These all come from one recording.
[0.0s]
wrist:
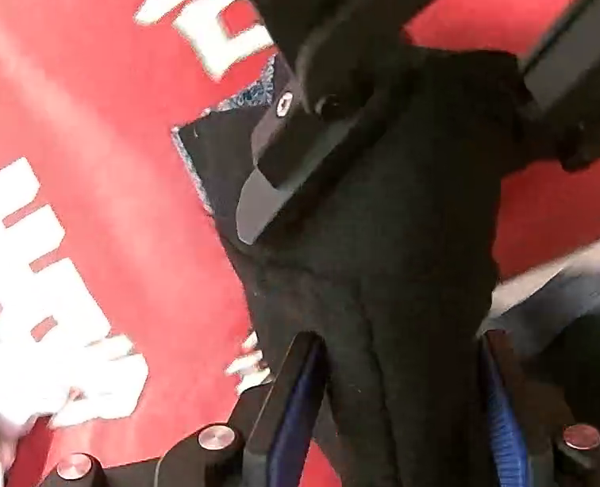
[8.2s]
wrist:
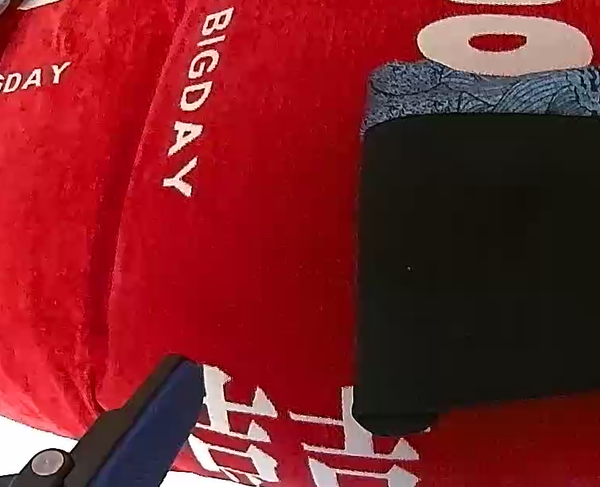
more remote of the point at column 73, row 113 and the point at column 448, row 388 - The point at column 73, row 113
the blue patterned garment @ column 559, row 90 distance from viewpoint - 24.6 cm
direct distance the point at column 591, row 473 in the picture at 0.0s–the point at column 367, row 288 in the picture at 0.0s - 6.0 cm
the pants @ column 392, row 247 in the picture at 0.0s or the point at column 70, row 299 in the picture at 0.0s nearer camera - The pants @ column 392, row 247 in the picture at 0.0s
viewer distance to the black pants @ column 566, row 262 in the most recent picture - 23.5 cm
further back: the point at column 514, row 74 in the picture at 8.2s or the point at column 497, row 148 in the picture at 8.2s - The point at column 514, row 74 in the picture at 8.2s
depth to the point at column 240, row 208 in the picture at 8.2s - 38.0 cm
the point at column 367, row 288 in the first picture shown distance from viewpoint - 10.4 cm
